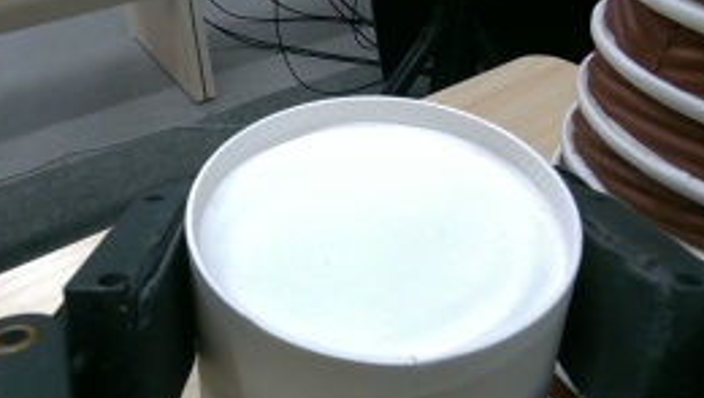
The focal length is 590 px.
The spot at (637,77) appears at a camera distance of 0.11 meters.
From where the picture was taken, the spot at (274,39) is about 1.85 meters away.
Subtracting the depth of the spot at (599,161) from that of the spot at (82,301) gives -0.06 meters.
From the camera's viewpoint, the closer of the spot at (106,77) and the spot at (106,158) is the spot at (106,158).
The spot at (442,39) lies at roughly 1.36 meters from the camera.
